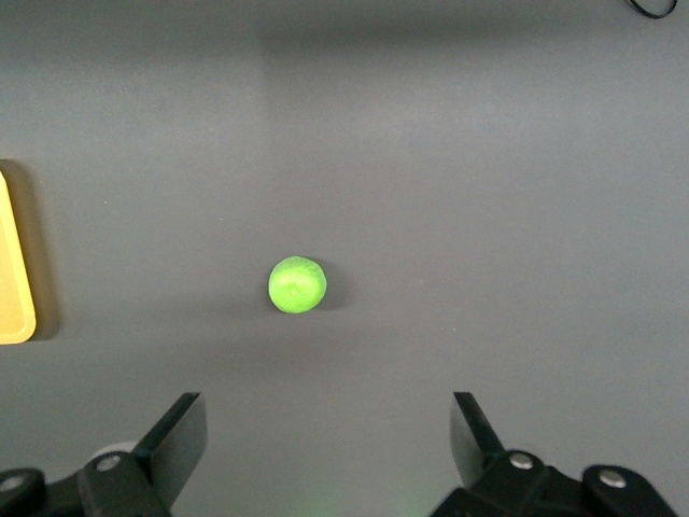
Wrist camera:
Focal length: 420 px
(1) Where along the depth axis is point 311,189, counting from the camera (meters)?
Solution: approximately 0.567 m
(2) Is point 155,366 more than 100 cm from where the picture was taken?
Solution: no
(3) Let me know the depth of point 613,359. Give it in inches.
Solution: approximately 23.9 in
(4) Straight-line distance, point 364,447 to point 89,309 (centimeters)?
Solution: approximately 46.5 cm
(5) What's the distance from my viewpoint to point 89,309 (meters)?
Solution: approximately 0.612 m
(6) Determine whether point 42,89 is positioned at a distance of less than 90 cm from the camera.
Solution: yes
